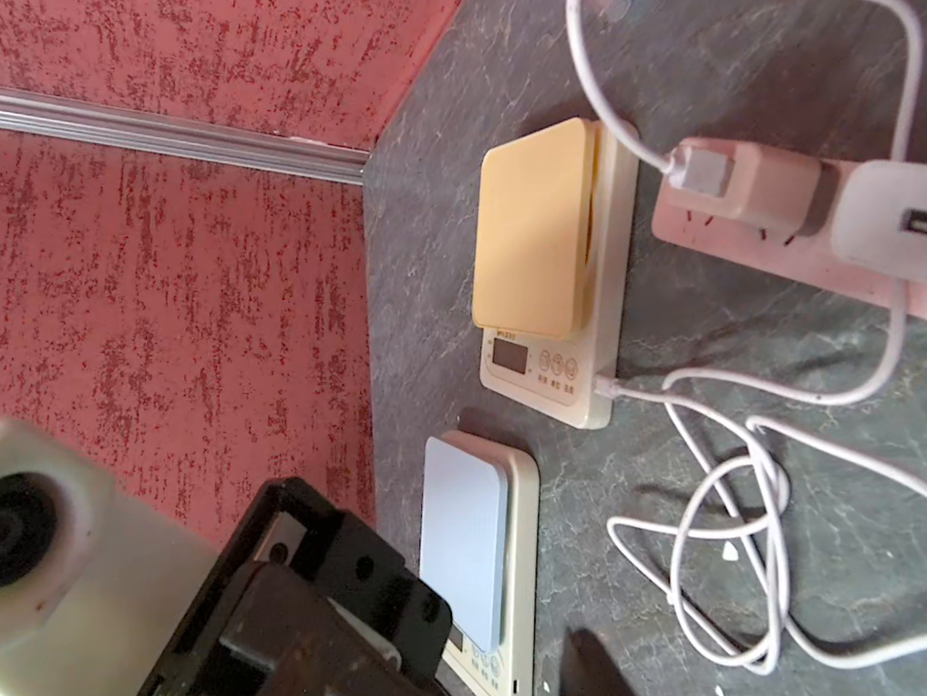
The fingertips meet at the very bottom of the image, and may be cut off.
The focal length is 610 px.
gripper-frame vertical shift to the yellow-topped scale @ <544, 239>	4.4 centimetres down
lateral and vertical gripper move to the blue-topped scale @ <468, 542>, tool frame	2.5 centimetres to the right; 25.9 centimetres down
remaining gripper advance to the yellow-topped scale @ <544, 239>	31.1 centimetres
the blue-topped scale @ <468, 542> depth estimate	46.5 centimetres
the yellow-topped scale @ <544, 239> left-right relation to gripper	right
